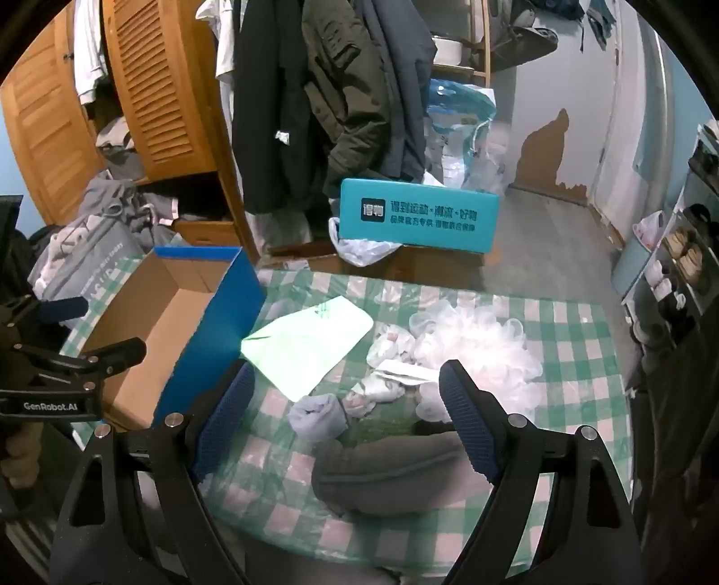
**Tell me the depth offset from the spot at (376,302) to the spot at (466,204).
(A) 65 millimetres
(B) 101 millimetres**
(B) 101 millimetres

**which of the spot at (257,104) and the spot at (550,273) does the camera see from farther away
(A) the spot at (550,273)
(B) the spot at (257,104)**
(A) the spot at (550,273)

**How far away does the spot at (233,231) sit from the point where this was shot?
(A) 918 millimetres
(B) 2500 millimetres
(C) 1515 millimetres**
(A) 918 millimetres

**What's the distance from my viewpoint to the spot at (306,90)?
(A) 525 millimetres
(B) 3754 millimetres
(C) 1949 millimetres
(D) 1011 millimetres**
(A) 525 millimetres

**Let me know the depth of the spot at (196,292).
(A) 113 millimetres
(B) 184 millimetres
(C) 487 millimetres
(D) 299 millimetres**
(C) 487 millimetres

